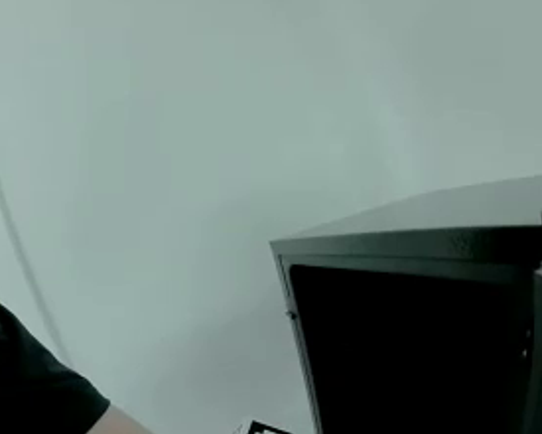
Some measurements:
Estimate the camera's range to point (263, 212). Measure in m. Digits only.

0.780

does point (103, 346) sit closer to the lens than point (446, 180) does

Yes

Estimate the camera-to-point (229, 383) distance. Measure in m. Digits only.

0.679

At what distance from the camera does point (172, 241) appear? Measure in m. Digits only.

0.684

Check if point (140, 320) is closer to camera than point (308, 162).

Yes

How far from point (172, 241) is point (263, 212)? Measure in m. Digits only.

0.241

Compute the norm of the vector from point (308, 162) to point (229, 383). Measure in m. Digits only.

0.624

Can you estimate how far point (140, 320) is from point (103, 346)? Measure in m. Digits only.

0.115

